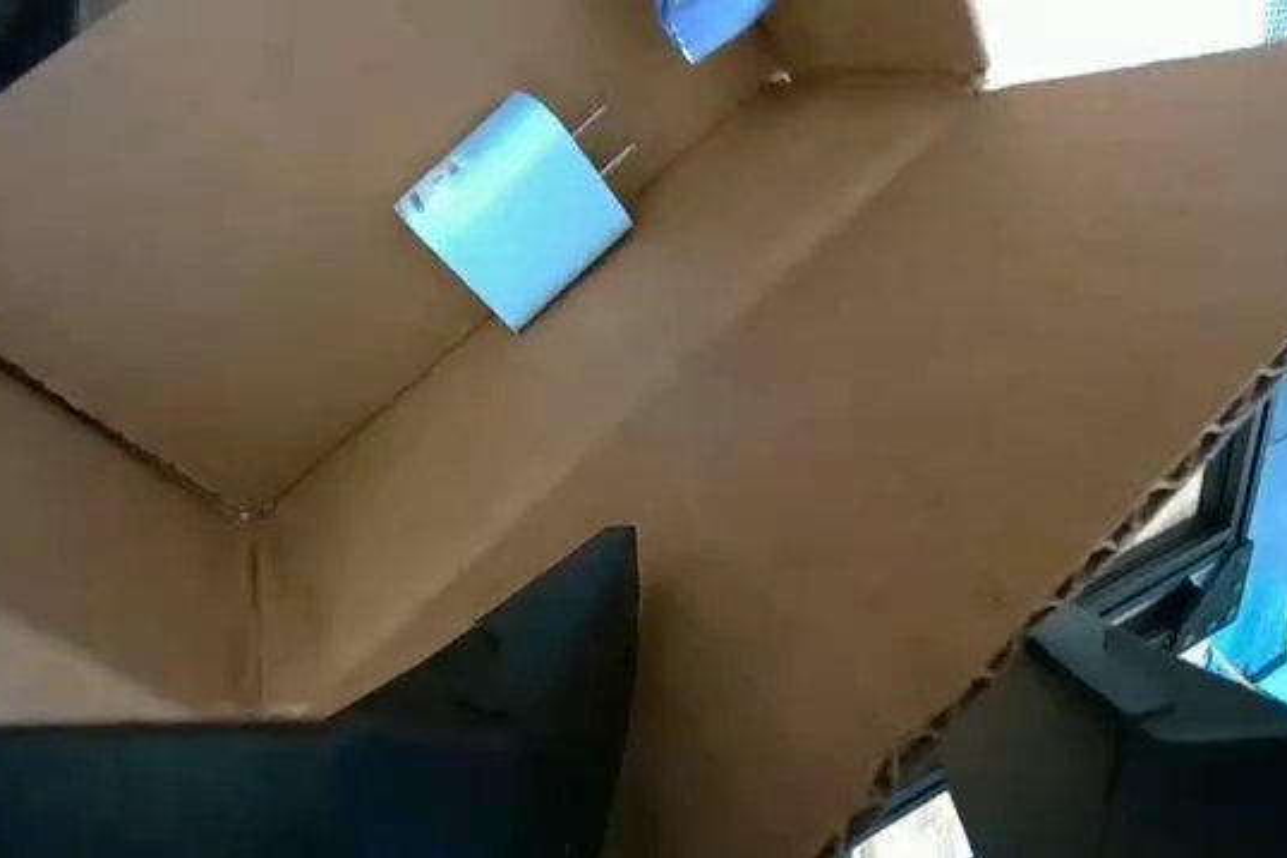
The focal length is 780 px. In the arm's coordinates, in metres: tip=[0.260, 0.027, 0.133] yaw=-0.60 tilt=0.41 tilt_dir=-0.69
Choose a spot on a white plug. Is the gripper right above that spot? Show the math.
White plug: at (516, 214)
Going straight down, the gripper lands at: (539, 320)
Error right in the image ≈ -0.009 m
Error up in the image ≈ 0.033 m
Image right, in the arm's axes = (cos(yaw), sin(yaw)) = (cos(-0.60), sin(-0.60)) = (0.825, -0.565)
Image up, in the arm's axes = (-sin(yaw), cos(yaw)) = (0.565, 0.825)
Move = error right · image right + error up · image up = -0.009 · (0.825, -0.565) + 0.033 · (0.565, 0.825) = (0.011, 0.032) m
New position = tip + move = (0.260, 0.027) + (0.011, 0.032) = (0.271, 0.059) m
Length of the move = √(0.011² + 0.032²) = 0.034 m
Lined up (within 0.02 m)? 0.034 ≥ 0.02, so no
